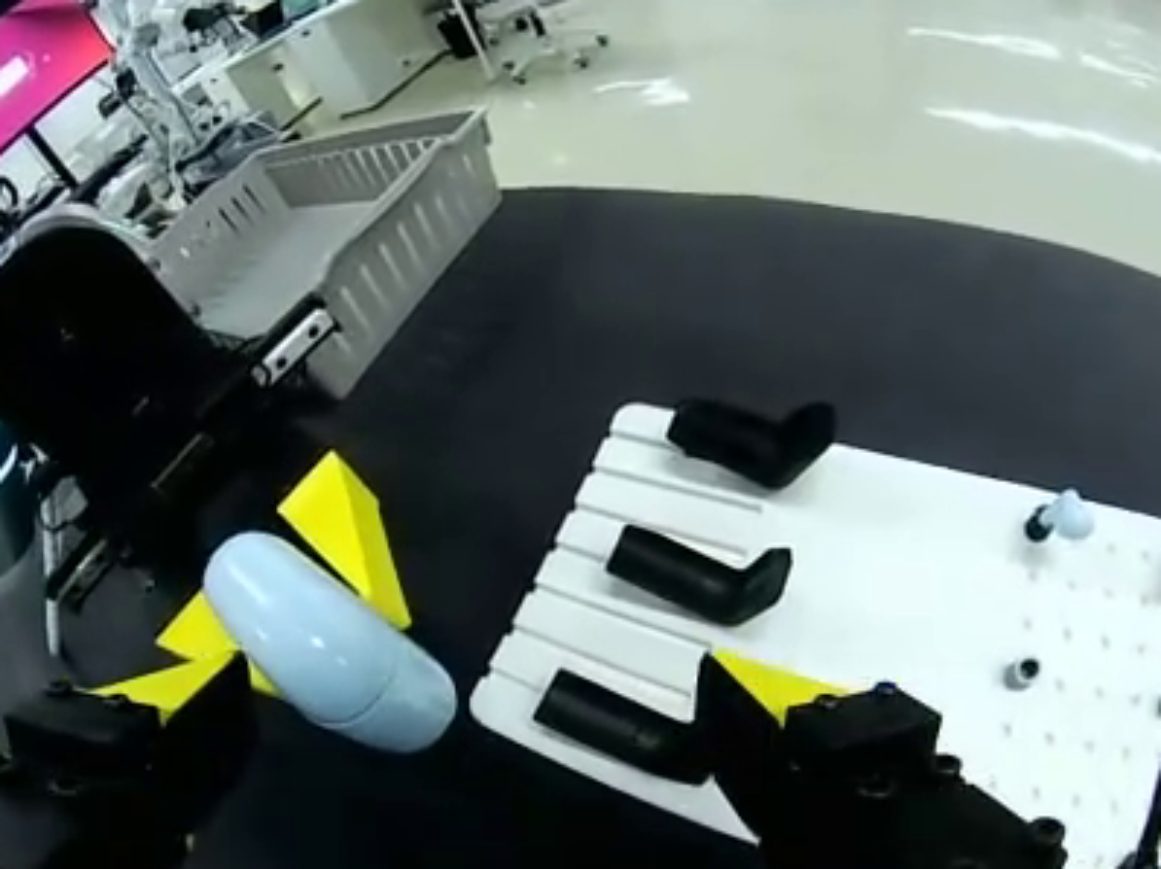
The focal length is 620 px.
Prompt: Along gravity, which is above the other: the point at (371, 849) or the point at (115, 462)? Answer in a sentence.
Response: The one that's higher is the point at (115, 462).

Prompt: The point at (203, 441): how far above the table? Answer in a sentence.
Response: The point at (203, 441) is 13.0 centimetres above the table.

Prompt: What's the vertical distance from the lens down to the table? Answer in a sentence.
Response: The lens's height over the table is 22.7 centimetres.

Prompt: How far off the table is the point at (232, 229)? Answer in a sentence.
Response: Measured up from the table, the point at (232, 229) is at 2.3 centimetres.

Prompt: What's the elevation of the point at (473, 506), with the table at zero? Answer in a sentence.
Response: Measured up from the table, the point at (473, 506) is at 0.0 centimetres.

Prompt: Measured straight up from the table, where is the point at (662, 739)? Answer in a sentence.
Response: Measured up from the table, the point at (662, 739) is at 2.2 centimetres.

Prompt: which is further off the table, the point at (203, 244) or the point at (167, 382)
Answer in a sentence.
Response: The one that's higher is the point at (167, 382).

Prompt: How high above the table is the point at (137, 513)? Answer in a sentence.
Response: Relative to the table, the height of the point at (137, 513) is 13.2 centimetres.

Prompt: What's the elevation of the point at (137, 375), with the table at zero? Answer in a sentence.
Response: The point at (137, 375) is 15.2 centimetres above the table.

